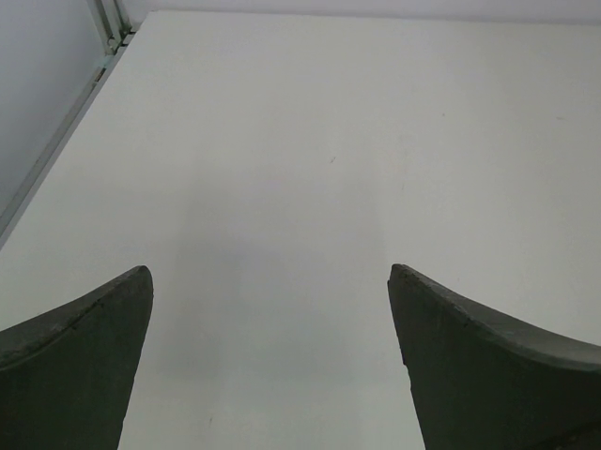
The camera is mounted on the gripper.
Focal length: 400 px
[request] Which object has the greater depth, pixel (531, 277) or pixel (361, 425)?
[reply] pixel (531, 277)
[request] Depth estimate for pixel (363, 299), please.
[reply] 26.7 centimetres
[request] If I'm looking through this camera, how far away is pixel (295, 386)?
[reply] 23.2 centimetres
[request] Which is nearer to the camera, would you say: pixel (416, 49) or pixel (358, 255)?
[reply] pixel (358, 255)
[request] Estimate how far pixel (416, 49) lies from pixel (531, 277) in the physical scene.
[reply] 28.9 centimetres
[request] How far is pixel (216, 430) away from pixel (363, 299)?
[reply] 11.9 centimetres
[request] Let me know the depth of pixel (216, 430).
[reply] 21.7 centimetres
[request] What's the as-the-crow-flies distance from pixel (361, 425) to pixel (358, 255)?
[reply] 11.0 centimetres
